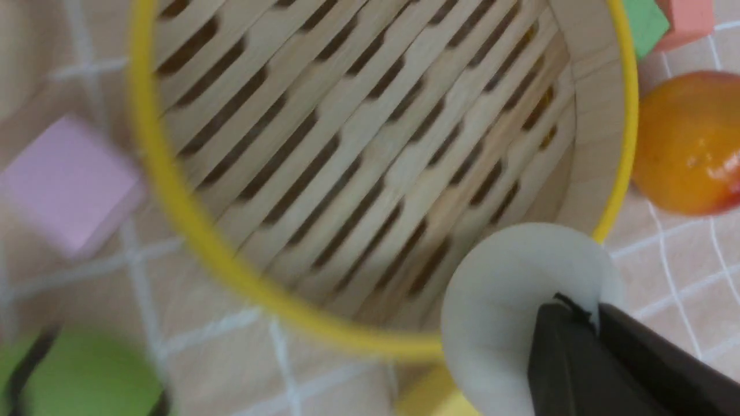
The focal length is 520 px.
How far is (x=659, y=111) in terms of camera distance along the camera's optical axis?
29.2cm

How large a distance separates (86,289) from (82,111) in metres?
0.076

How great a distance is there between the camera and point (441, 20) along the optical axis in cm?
26.6

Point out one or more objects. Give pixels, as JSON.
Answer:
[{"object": "bun", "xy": [503, 300]}]

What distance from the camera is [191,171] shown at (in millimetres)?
211

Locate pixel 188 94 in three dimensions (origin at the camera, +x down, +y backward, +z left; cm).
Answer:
(-5.0, -21.6, 7.6)

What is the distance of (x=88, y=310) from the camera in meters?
0.217

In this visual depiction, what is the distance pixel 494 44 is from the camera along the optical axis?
0.888 ft

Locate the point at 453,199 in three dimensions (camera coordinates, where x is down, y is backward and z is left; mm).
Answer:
(-8, -254, -39)

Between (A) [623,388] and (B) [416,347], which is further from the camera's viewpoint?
(B) [416,347]

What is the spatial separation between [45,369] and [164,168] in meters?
0.071

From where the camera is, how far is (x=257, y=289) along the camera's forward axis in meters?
0.181

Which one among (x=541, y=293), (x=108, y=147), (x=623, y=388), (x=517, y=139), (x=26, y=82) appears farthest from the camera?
(x=517, y=139)

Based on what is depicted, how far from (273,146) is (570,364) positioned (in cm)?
16.4

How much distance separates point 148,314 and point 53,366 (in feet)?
0.222

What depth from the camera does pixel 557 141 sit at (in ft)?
0.909

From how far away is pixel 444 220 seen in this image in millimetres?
252

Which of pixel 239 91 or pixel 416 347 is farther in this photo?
pixel 239 91
